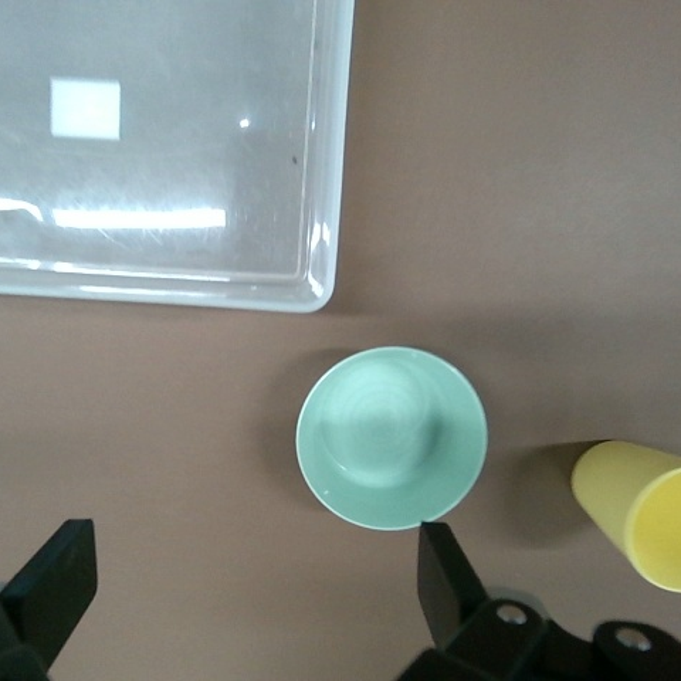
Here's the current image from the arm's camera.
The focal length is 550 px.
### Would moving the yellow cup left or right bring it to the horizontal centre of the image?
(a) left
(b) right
a

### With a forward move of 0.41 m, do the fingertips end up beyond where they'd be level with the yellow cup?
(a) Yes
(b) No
a

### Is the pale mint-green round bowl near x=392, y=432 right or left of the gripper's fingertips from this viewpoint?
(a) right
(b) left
a

